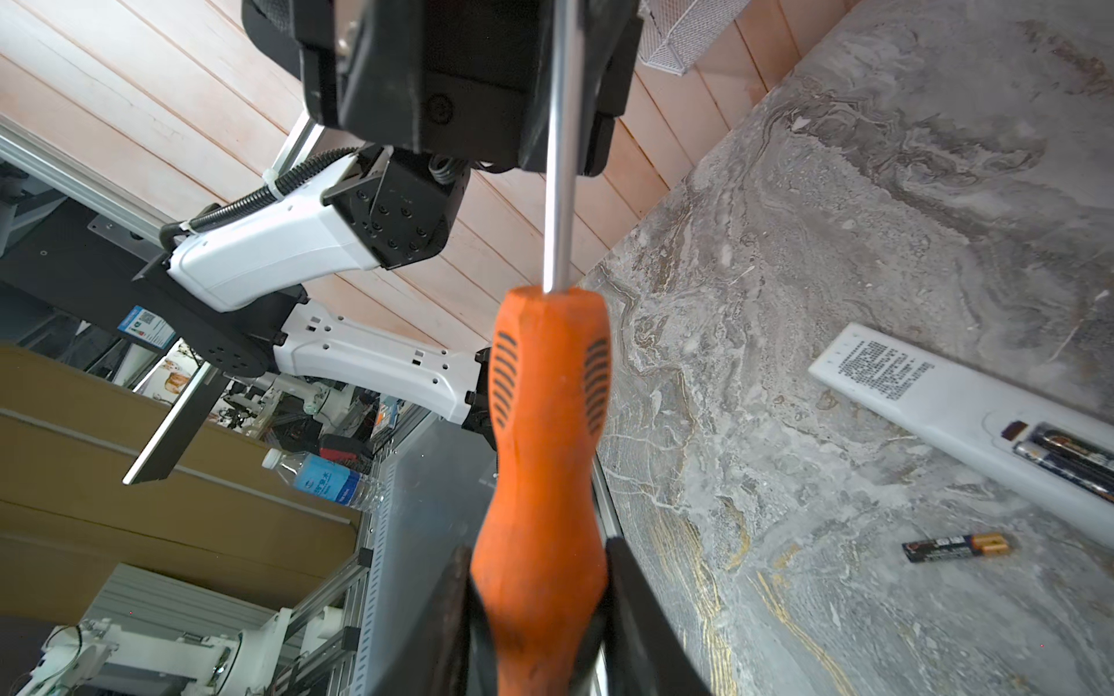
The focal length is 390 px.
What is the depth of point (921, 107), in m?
0.365
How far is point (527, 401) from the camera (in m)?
0.064
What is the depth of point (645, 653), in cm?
6.2
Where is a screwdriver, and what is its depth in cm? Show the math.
Location: (539, 561)
Endpoints: (492, 347), (610, 348)
Apparent span = √((610 − 492)² + (348 − 347)²) = 118 px
Actual span ≈ 2.1 cm
Distance = focal length × actual span ÷ apparent span = 390 × 2.1 ÷ 118 = 6.9 cm
